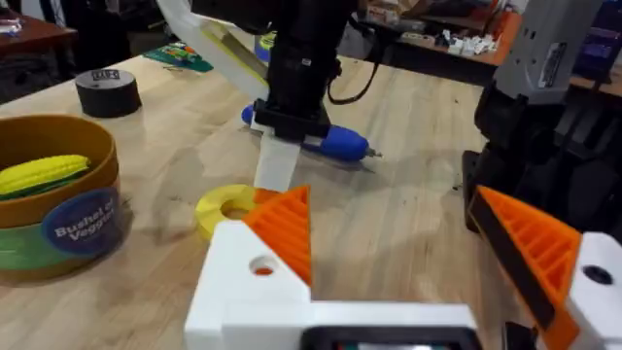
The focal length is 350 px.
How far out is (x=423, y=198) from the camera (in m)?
0.475

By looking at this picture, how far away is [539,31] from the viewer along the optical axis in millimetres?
347

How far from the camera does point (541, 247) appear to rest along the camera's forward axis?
168mm

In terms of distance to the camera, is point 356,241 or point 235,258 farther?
point 356,241

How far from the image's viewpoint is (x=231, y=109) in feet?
2.047

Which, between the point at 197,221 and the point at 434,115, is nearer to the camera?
the point at 197,221

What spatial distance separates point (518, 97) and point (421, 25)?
1563 mm

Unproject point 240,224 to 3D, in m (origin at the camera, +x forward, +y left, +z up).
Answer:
(0.155, 0.030, -0.020)

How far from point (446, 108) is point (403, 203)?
0.374 m

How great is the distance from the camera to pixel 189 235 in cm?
37.3

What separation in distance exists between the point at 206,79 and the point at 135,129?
235 mm

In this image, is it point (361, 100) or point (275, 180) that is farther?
point (361, 100)

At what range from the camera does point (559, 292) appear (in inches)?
6.50

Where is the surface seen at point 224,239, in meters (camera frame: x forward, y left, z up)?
(0.146, 0.035, -0.025)

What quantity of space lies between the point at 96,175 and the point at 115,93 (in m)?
0.307

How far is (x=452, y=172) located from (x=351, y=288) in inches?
11.33

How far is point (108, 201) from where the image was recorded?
1.025ft

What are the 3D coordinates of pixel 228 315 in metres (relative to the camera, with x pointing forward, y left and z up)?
(0.103, 0.023, -0.040)

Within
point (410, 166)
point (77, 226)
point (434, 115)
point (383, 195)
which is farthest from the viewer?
point (434, 115)

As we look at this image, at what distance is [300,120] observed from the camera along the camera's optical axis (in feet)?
0.979

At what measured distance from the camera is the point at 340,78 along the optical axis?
816mm

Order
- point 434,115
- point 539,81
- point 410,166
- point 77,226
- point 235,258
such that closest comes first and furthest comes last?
point 235,258 → point 77,226 → point 539,81 → point 410,166 → point 434,115

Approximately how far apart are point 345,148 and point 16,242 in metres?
0.372
